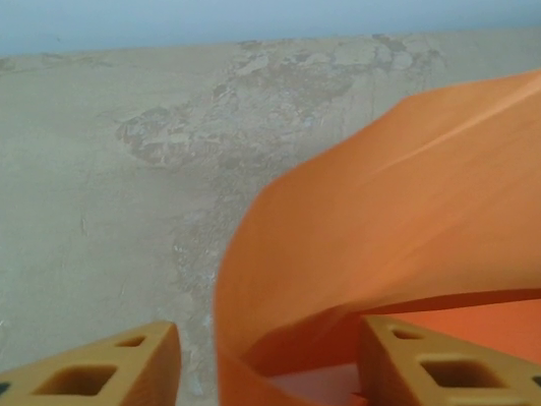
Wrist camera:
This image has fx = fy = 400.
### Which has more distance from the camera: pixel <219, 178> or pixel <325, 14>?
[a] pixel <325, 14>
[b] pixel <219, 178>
[a]

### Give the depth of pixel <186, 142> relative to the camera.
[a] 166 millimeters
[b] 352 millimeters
[b]

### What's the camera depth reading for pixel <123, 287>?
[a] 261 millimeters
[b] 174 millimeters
[a]

